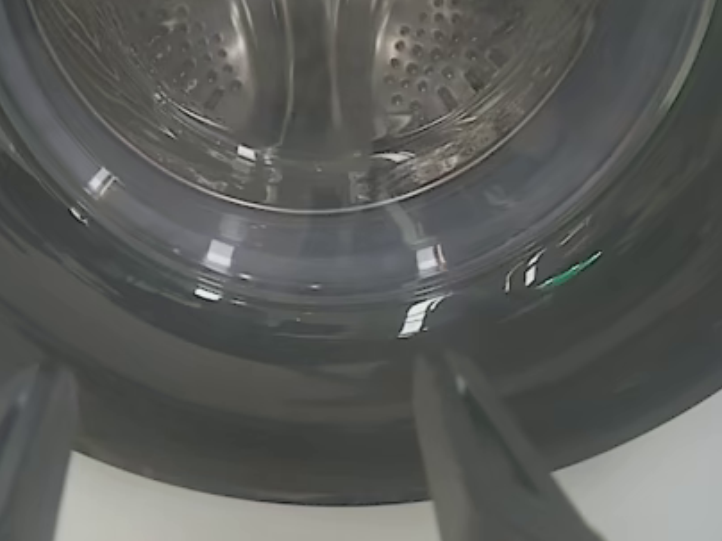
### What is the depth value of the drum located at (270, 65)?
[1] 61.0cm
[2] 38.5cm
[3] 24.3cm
[2] 38.5cm

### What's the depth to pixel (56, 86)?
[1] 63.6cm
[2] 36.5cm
[2] 36.5cm

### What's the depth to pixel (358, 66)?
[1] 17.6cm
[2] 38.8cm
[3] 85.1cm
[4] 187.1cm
[2] 38.8cm

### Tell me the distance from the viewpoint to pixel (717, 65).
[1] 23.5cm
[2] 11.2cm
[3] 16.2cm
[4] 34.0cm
[4] 34.0cm

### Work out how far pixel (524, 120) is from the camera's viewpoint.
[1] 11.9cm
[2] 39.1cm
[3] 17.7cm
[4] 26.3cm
[2] 39.1cm

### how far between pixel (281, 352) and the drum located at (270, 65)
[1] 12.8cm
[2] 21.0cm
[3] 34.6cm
[1] 12.8cm

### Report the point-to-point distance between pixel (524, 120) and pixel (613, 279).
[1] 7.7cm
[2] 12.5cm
[1] 7.7cm

